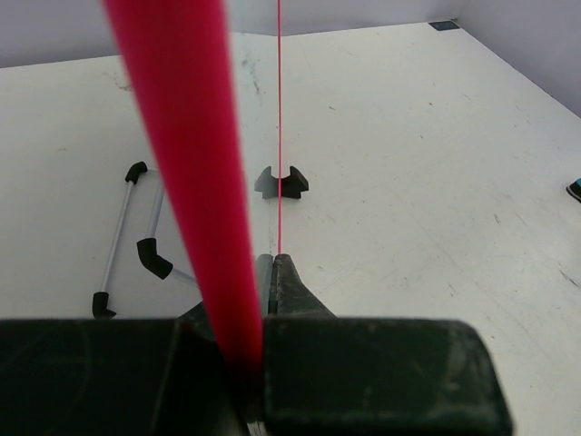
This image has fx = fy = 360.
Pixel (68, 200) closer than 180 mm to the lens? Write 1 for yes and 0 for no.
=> 0
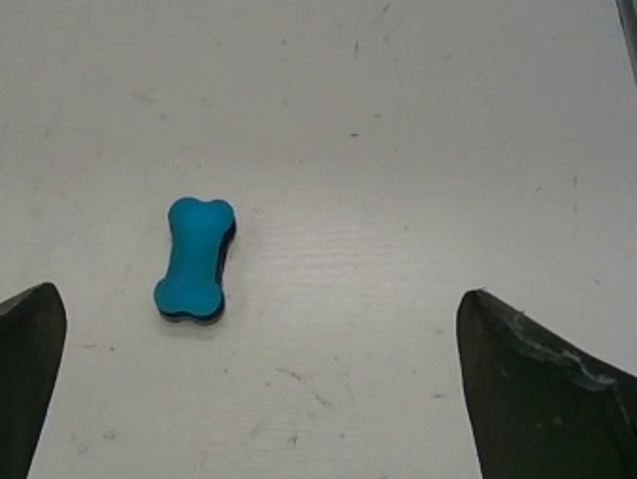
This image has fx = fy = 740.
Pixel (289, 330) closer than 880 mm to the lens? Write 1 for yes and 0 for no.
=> 1
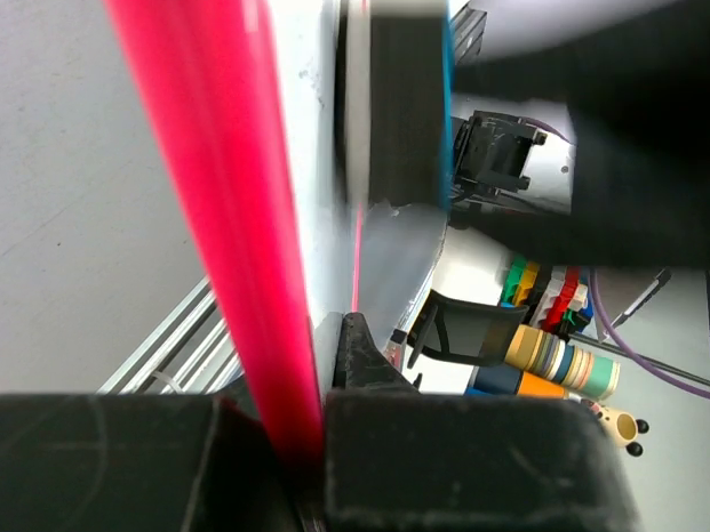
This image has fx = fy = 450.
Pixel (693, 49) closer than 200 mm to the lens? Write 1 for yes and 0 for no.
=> 1
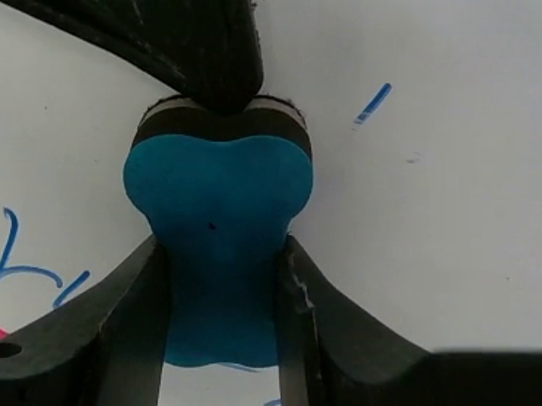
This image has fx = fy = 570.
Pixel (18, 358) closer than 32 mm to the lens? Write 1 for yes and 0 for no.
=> 0
